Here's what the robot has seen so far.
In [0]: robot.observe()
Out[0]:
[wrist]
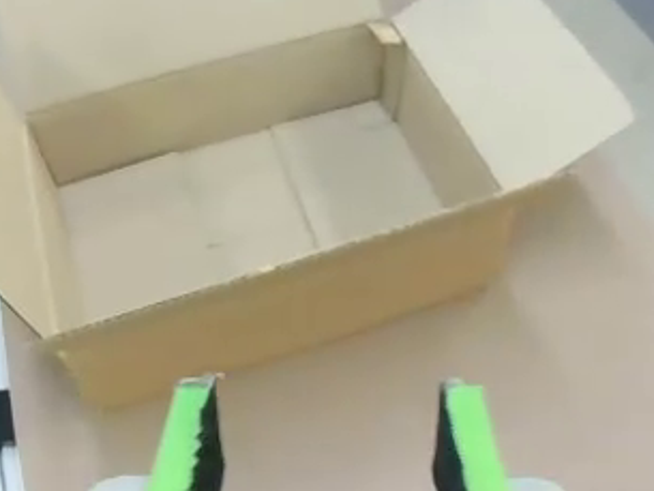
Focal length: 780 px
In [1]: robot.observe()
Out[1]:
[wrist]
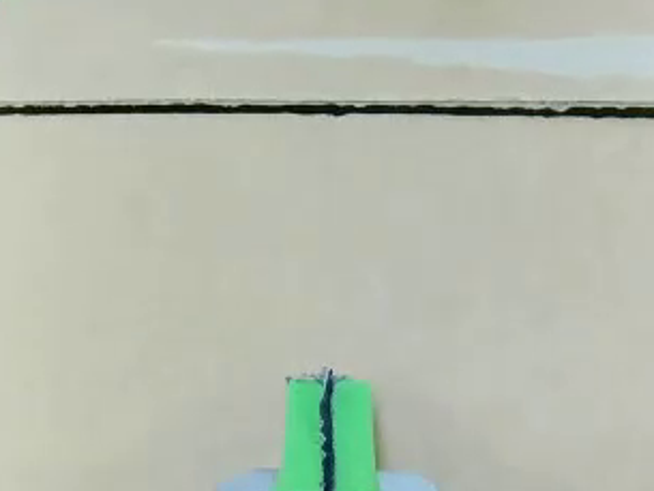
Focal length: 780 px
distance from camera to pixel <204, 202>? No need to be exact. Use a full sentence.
Pixel <204, 202> has a depth from the camera of 188 millimetres.

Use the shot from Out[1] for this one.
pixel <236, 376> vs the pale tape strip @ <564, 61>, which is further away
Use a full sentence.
For pixel <236, 376> versus the pale tape strip @ <564, 61>, the deeper object is the pale tape strip @ <564, 61>.

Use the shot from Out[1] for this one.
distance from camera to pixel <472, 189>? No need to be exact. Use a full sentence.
Looking through the camera, pixel <472, 189> is about 179 millimetres away.

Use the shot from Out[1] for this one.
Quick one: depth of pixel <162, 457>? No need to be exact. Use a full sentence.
The camera is separated from pixel <162, 457> by 156 millimetres.

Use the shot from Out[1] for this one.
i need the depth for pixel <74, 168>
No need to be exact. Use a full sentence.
Pixel <74, 168> sits 202 millimetres from the camera.

